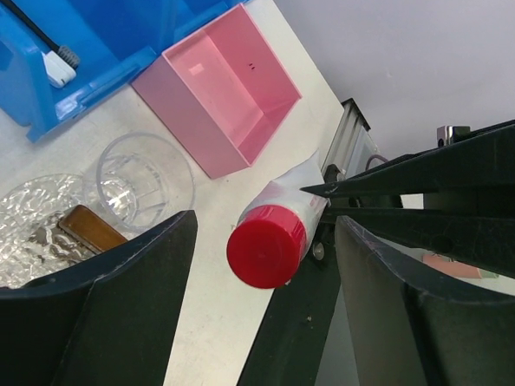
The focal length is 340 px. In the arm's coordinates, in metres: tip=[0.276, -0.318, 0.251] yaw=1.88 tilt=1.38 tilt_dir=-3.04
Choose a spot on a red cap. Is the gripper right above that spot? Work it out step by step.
Red cap: pixel (266, 245)
Spot straight below the gripper: (264, 221)
Error right in the image ≈ -0.018 m
Error up in the image ≈ -0.016 m
Image right, in the arm's axes = (cos(yaw), sin(yaw)) = (cos(1.88), sin(1.88)) = (-0.304, 0.953)
Image up, in the arm's axes = (-sin(yaw), cos(yaw)) = (-0.953, -0.304)
Move = error right × image right + error up × image up = -0.018 × (-0.304, 0.953) + (-0.016) × (-0.953, -0.304) = (0.021, -0.012) m
Target = tip + move = (0.276, -0.318) + (0.021, -0.012) = (0.297, -0.330) m
Distance to move = √(0.021² + (-0.012)²) = 0.024 m
Lined up (within 0.02 m)? 0.024 ≥ 0.02, so no
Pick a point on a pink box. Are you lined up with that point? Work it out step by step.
Pink box: pixel (218, 88)
Spot straight below the gripper: (264, 221)
Error right in the image ≈ 0.121 m (measured in the arm's xy plane; from this camera angle, the point appears left of the landing spot)
Error up in the image ≈ 0.261 m
Image right, in the arm's axes = (cos(yaw), sin(yaw)) = (cos(1.88), sin(1.88)) = (-0.304, 0.953)
Image up, in the arm's axes = (-sin(yaw), cos(yaw)) = (-0.953, -0.304)
Move = error right × image right + error up × image up = 0.121 × (-0.304, 0.953) + 0.261 × (-0.953, -0.304) = (-0.286, 0.036) m
Target = tip + move = (0.276, -0.318) + (-0.286, 0.036) = (-0.010, -0.282) m
Distance to move = √((-0.286)² + 0.036²) = 0.288 m
Lined up (within 0.02 m)? 0.288 ≥ 0.02, so no
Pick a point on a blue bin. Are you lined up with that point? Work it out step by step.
Blue bin: pixel (118, 16)
Spot straight below the gripper: (264, 221)
Error right in the image ≈ -0.036 m
Error up in the image ≈ 0.234 m
Image right, in the arm's axes = (cos(yaw), sin(yaw)) = (cos(1.88), sin(1.88)) = (-0.304, 0.953)
Image up, in the arm's axes = (-sin(yaw), cos(yaw)) = (-0.953, -0.304)
Move = error right × image right + error up × image up = -0.036 × (-0.304, 0.953) + 0.234 × (-0.953, -0.304) = (-0.212, -0.105) m
Target = tip + move = (0.276, -0.318) + (-0.212, -0.105) = (0.064, -0.423) m
Distance to move = √((-0.212)² + (-0.105)²) = 0.237 m
Lined up (within 0.02 m)? 0.237 ≥ 0.02, so no
